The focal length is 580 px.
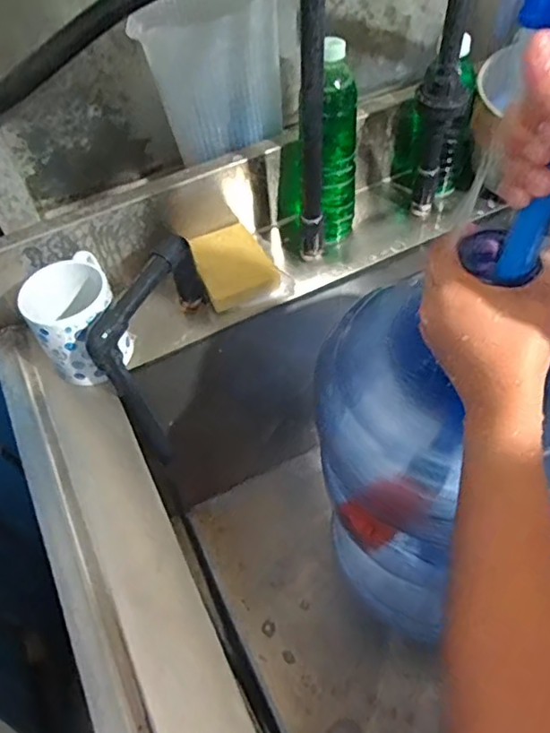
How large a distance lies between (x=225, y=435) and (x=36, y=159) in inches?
17.15

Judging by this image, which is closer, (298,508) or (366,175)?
(366,175)

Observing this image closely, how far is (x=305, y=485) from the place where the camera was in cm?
86.8

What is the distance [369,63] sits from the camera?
2.521 feet

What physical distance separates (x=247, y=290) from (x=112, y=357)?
0.169m

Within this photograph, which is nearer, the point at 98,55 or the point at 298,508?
the point at 98,55

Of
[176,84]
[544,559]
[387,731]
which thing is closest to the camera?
[544,559]

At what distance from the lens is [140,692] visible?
0.415 metres

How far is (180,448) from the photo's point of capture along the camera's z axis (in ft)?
2.738

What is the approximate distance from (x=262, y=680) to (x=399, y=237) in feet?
1.836

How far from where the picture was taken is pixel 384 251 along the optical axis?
26.48 inches

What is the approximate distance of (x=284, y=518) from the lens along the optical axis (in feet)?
2.777

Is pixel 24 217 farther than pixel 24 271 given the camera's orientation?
Yes

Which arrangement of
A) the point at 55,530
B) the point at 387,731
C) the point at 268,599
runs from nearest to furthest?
the point at 55,530
the point at 387,731
the point at 268,599

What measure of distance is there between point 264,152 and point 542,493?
44.8cm

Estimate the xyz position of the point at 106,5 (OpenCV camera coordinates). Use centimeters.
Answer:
(-14.7, -31.3, 50.5)

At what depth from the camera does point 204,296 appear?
0.622m

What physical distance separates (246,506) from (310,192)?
18.52 inches

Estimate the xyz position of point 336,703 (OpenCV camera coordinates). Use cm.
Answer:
(7.4, 40.4, 69.7)

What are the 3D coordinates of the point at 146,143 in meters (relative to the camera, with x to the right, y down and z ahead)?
(-0.156, -0.270, 0.705)

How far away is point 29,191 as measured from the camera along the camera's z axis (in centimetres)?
67.5

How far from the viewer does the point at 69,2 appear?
22.26 inches

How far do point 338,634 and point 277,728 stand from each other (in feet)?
0.429
